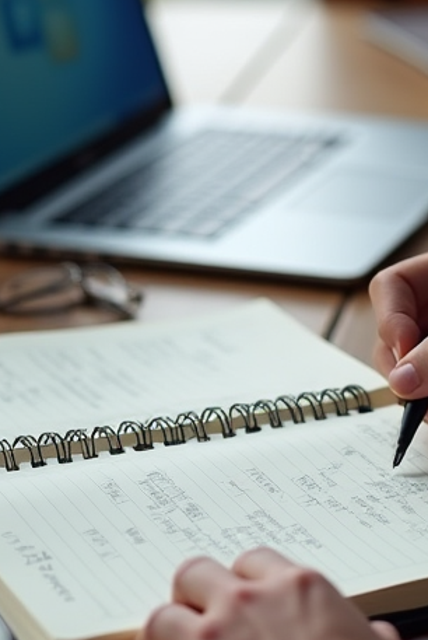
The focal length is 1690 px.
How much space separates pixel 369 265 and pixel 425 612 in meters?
0.49

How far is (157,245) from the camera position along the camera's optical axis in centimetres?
122

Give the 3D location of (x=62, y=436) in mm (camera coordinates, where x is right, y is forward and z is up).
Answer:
(-77, 853, -59)

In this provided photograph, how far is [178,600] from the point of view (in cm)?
68

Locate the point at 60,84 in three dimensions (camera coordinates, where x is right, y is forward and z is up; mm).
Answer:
(-126, 1382, 194)

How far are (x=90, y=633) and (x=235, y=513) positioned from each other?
0.41 feet

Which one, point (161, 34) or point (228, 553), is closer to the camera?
point (228, 553)

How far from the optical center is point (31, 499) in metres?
0.78

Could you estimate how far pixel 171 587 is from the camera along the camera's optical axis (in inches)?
27.6

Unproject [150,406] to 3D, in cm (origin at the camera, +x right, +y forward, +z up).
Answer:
(-3, 91, -5)

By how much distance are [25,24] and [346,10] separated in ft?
2.68

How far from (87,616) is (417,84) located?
3.75 ft

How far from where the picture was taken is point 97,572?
0.72 metres

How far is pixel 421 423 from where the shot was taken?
2.90 ft

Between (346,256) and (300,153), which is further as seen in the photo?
(300,153)

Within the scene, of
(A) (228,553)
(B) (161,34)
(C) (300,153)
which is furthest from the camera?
(B) (161,34)

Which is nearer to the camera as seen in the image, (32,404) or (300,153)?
(32,404)

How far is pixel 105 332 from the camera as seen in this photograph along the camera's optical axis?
1042 mm

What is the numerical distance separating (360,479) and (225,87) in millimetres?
945

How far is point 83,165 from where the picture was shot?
4.54 feet

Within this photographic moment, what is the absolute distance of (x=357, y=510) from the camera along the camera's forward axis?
78 centimetres

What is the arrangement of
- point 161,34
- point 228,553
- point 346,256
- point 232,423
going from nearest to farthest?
point 228,553 → point 232,423 → point 346,256 → point 161,34

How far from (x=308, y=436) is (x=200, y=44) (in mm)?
1100
